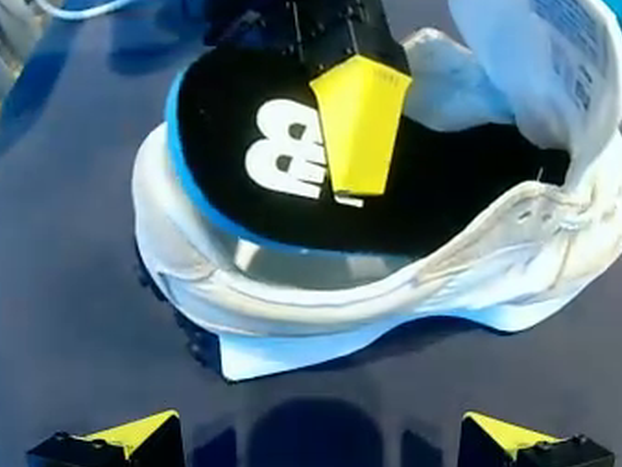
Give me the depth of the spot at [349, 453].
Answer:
About 0.169 metres
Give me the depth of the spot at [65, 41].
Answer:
About 0.330 metres
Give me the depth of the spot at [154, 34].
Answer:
About 0.314 metres
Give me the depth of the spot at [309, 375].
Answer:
About 0.186 metres
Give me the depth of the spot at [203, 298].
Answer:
About 0.116 metres
